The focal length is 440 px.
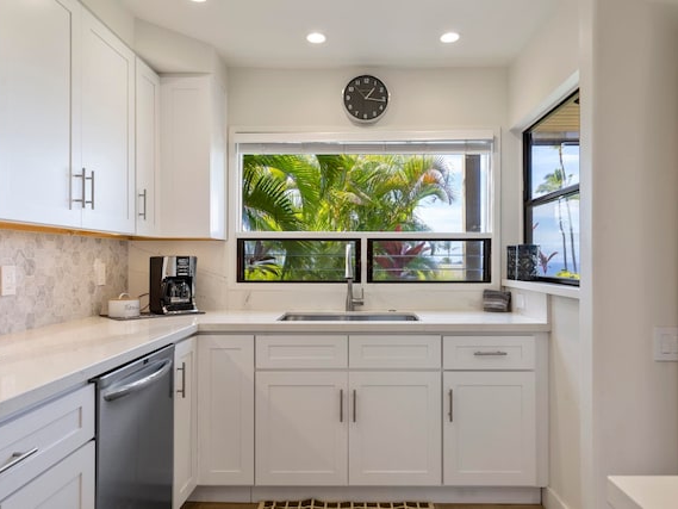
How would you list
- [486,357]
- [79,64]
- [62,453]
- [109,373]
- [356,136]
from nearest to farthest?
1. [62,453]
2. [109,373]
3. [79,64]
4. [486,357]
5. [356,136]

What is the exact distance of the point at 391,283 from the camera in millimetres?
2876

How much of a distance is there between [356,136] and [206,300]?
4.66ft

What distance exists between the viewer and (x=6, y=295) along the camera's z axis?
1.85 metres

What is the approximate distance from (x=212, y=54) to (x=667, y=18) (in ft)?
7.14

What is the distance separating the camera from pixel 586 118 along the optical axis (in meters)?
1.38

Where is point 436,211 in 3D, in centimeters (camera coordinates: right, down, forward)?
(65, -29, 294)

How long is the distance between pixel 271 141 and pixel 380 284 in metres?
1.16

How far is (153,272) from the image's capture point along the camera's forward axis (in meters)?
2.56

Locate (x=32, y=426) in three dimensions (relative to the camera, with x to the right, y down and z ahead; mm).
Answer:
(-758, 425, 1118)

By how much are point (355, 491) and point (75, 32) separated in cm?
248

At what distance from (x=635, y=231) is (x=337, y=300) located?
1.82 meters

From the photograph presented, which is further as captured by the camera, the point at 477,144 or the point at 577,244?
the point at 477,144

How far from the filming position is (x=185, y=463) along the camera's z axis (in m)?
2.11

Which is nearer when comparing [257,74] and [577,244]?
[577,244]

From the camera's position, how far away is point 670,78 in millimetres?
1331

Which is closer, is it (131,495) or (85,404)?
(85,404)

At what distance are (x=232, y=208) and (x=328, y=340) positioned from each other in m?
1.15

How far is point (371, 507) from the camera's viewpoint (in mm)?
2259

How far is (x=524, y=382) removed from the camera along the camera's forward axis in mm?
2219

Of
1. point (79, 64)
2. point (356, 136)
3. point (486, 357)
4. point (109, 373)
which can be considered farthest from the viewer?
point (356, 136)

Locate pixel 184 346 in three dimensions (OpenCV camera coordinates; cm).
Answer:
(-72, 43, 210)

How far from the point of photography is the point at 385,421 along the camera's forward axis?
2234 mm
